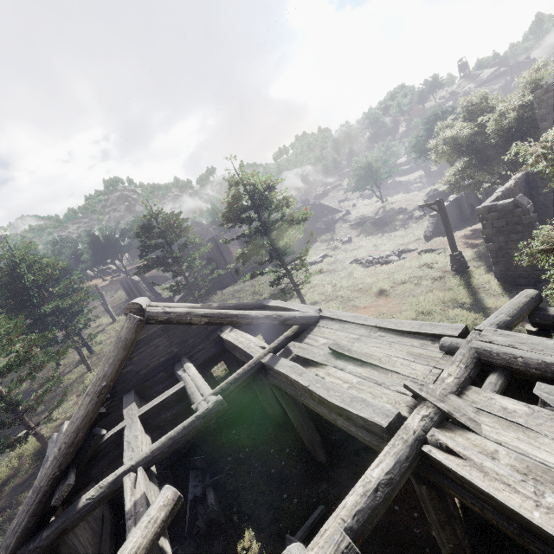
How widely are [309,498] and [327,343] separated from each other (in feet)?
17.6

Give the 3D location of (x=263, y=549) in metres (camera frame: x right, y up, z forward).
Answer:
(-0.37, -7.59, 7.72)

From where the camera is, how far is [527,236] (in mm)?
13094

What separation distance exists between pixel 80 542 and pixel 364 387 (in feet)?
29.2

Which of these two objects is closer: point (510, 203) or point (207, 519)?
point (207, 519)

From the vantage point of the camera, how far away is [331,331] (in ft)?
26.5

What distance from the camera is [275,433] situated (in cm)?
1127

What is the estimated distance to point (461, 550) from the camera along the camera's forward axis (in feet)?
15.1

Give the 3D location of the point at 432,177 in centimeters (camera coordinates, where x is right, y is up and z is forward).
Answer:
(4197, 2700, 7481)

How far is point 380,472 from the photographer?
148 inches

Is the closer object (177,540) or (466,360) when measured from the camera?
(466,360)

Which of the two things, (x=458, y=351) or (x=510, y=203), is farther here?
(x=510, y=203)

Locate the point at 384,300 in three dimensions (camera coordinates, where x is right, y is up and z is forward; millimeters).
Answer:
(6991, -1544, 17969)

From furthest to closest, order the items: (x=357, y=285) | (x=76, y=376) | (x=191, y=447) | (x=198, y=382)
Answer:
1. (x=76, y=376)
2. (x=357, y=285)
3. (x=191, y=447)
4. (x=198, y=382)

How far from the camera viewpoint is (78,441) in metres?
5.83

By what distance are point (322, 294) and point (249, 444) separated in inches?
516

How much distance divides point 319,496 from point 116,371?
7.39 m

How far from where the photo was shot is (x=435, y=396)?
446 cm

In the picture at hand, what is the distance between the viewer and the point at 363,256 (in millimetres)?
29172

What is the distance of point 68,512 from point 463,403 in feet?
25.9

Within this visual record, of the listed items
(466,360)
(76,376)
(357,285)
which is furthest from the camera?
(76,376)

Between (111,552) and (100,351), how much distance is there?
69.9 ft

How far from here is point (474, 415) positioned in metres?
4.12
